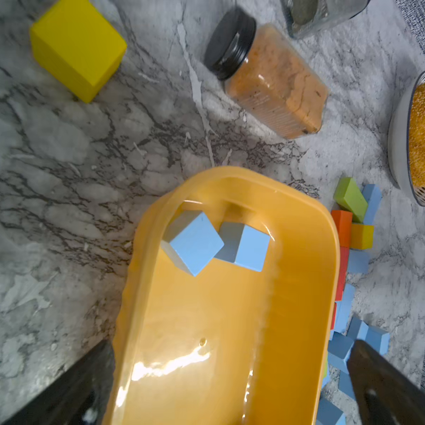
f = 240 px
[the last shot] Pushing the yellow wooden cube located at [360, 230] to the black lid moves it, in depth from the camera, closer
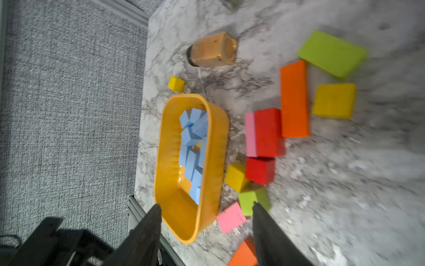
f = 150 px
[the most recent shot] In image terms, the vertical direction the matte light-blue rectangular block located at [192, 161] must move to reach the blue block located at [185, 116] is up.
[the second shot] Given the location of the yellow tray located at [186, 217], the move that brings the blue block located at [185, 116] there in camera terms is 0.3 in to the right, 7.9 in down and 0.8 in back.
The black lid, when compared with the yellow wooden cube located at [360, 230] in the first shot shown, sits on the left.
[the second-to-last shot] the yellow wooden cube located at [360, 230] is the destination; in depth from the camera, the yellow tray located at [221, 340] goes farther
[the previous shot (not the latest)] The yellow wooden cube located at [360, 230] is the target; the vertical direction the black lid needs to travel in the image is down.
